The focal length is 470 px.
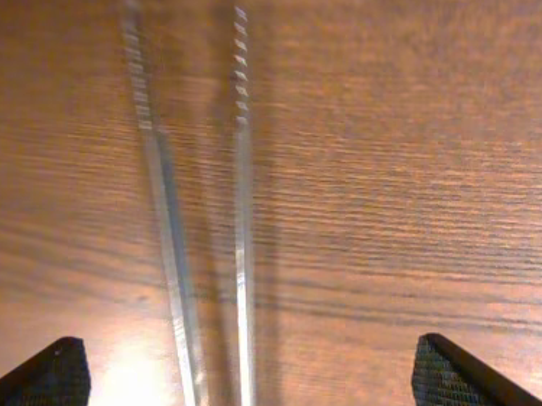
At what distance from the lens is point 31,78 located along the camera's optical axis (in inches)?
7.42

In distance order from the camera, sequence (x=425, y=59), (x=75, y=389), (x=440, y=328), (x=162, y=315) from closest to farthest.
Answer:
1. (x=75, y=389)
2. (x=425, y=59)
3. (x=440, y=328)
4. (x=162, y=315)

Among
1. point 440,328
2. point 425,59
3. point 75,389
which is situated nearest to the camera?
point 75,389

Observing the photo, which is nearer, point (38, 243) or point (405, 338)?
point (405, 338)

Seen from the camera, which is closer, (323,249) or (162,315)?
(323,249)

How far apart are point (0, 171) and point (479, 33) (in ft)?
0.647

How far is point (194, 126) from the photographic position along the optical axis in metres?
0.180

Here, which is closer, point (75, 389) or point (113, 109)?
point (75, 389)

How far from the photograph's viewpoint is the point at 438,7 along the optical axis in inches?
6.08

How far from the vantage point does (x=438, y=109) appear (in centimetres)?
16.2

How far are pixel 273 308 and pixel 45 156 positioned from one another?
4.54 inches

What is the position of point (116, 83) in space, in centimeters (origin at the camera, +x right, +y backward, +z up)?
(-6.1, -18.2, 4.7)

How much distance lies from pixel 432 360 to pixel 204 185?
11.5cm

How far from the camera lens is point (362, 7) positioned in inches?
6.25

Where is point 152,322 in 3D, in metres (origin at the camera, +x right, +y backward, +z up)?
(-0.052, -0.205, -0.052)

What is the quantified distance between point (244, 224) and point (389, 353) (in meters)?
0.076

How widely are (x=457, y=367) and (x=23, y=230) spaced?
0.190 metres

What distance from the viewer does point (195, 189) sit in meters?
0.186

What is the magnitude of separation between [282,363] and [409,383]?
0.051 metres

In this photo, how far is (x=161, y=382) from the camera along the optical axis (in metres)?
0.211

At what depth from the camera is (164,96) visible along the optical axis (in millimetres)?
180

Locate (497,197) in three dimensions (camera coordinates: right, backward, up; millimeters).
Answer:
(79, -166, 2)

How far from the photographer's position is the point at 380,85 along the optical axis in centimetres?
16.4
